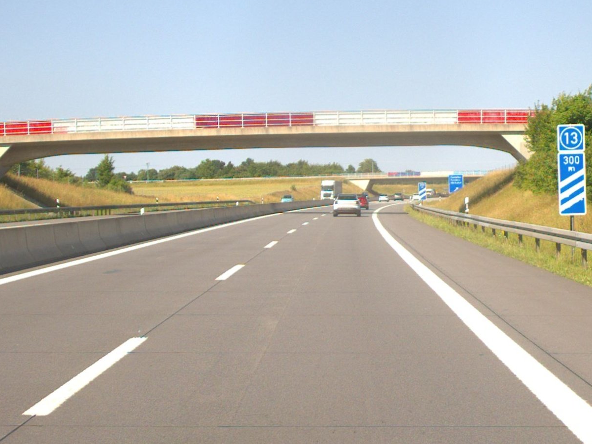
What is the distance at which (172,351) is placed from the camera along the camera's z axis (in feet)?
52.3

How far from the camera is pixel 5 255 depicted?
105 ft

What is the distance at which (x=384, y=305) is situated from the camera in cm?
2213

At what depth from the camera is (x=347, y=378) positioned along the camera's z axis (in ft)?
44.7

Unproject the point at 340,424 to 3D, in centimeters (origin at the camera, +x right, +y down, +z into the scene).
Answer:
(29, 131, 1096)

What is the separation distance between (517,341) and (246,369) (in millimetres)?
3799

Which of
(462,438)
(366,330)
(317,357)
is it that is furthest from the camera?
(366,330)

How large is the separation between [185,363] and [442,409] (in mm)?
3621

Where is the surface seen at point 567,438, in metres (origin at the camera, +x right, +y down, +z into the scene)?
(1.67, 1.32, 10.30)

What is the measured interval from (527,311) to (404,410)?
9.69 metres

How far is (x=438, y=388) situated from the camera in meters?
12.9

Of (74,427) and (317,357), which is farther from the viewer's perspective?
(317,357)

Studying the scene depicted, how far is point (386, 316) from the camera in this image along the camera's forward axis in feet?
65.8

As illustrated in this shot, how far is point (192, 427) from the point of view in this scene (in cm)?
1080

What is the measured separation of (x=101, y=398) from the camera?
40.3 ft

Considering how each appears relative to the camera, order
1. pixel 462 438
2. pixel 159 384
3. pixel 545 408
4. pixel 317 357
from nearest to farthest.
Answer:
1. pixel 462 438
2. pixel 545 408
3. pixel 159 384
4. pixel 317 357

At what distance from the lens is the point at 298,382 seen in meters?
13.3

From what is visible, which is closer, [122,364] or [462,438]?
[462,438]

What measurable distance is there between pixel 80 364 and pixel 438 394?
360 cm

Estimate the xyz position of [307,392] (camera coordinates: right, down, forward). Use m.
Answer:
(0.09, 1.27, 12.69)

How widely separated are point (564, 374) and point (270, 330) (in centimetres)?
504

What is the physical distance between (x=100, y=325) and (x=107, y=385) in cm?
580

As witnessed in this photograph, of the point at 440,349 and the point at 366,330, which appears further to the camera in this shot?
the point at 366,330
